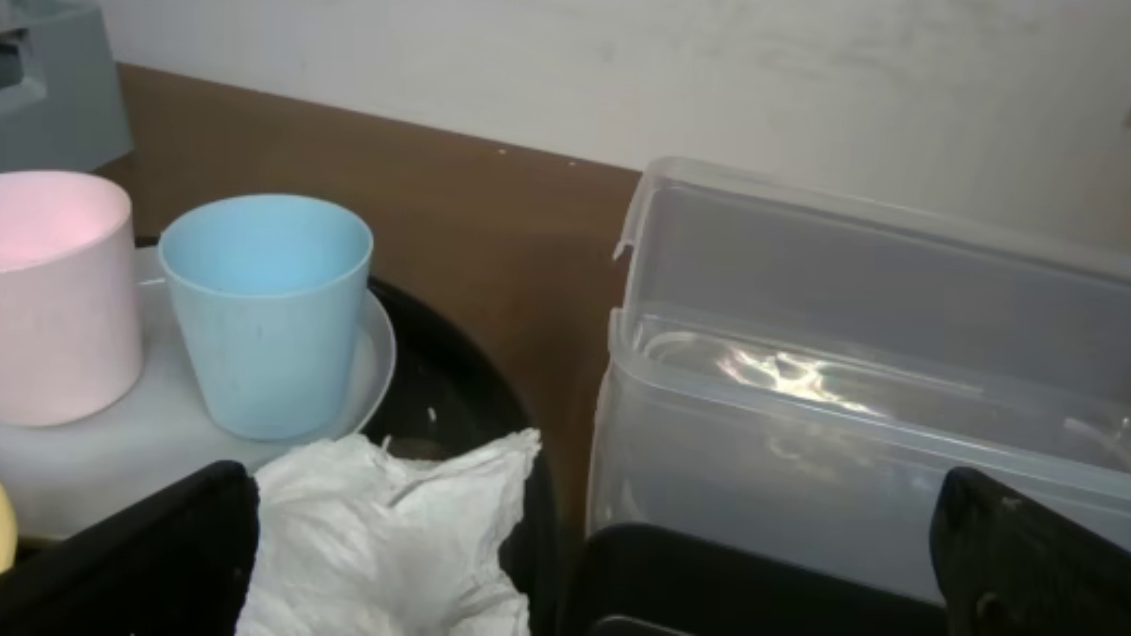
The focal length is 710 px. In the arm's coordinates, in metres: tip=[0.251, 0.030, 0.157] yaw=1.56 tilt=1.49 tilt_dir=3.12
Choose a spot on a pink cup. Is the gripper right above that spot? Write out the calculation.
Pink cup: at (20, 291)
Where the gripper would land: below the picture
Gap right in the picture ≈ -0.185 m
Gap up in the picture ≈ 0.133 m
Picture right, in the arm's axes = (cos(yaw), sin(yaw)) = (cos(1.56), sin(1.56)) = (0.011, 1.000)
Picture up, in the arm's axes = (-sin(yaw), cos(yaw)) = (-1.000, 0.011)
Move = gap right * picture right + gap up * picture up = -0.185 * (0.011, 1.000) + 0.133 * (-1.000, 0.011) = (-0.135, -0.184) m
Target = tip + move = (0.251, 0.030) + (-0.135, -0.184) = (0.116, -0.154) m
Length of the move = sqrt((-0.135)^2 + (-0.184)^2) = 0.228 m
Lined up (within 0.02 m)? 0.228 >= 0.02, so no
